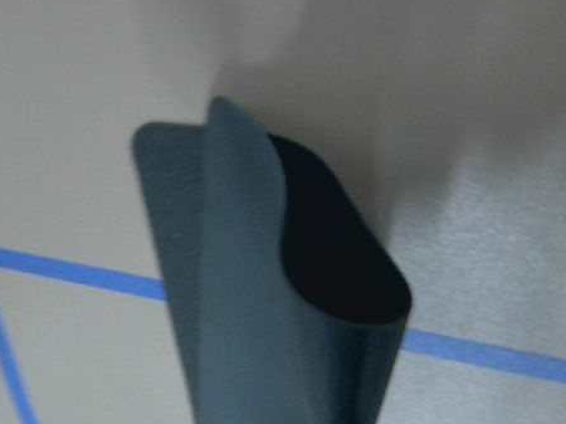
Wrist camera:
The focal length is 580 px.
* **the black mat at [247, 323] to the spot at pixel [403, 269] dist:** 2.1 inches
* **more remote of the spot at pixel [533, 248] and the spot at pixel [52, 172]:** the spot at pixel [52, 172]
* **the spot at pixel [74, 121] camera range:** 6.7 inches
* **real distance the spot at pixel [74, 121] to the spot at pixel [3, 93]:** 0.9 inches
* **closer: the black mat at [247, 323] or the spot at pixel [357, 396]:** the spot at pixel [357, 396]
